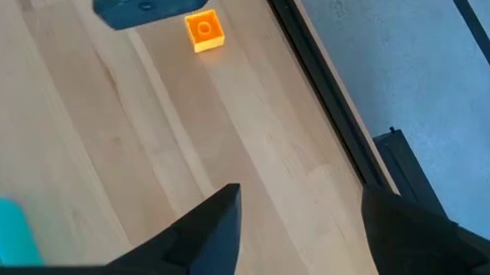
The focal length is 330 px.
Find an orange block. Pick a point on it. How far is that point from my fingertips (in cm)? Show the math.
Where the fingertips would meet: pixel (294, 205), depth ≈ 10.9 cm
Orange block: pixel (203, 30), depth ≈ 34.7 cm
Ahead = object depth - fingertip depth = 34.7 - 10.9 = 23.8 cm
Right of the fingertips ≈ -7.3 cm
Down from the fingertips ≈ -14.3 cm
Straight-line distance = sqrt(ahead^2 + right^2 + down^2) = sqrt(23.8^2 + (-7.3)^2 + (-14.3)^2) = 28.7 cm
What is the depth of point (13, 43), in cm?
31.7
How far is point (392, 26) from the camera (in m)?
1.354
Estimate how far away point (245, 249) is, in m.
0.335
